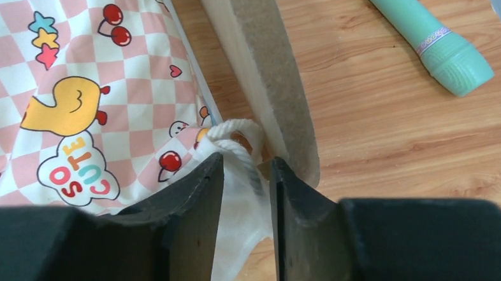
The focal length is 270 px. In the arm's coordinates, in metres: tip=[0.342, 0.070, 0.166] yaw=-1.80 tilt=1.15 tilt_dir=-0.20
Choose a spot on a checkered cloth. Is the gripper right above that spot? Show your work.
Checkered cloth: pixel (91, 147)
Going straight down, the gripper lands at: (246, 161)
Error right in the picture ~ -0.086 m
Error up in the picture ~ 0.008 m
Picture right, in the arm's axes = (cos(yaw), sin(yaw)) = (cos(-1.80), sin(-1.80)) = (-0.227, -0.974)
Picture up, in the arm's axes = (-sin(yaw), cos(yaw)) = (0.974, -0.227)
Move = error right * picture right + error up * picture up = -0.086 * (-0.227, -0.974) + 0.008 * (0.974, -0.227) = (0.027, 0.082) m
Target = tip + move = (0.342, 0.070) + (0.027, 0.082) = (0.369, 0.152) m
Length of the move = sqrt(0.027**2 + 0.082**2) = 0.086 m
Lined up (within 0.02 m)? 0.086 >= 0.02, so no
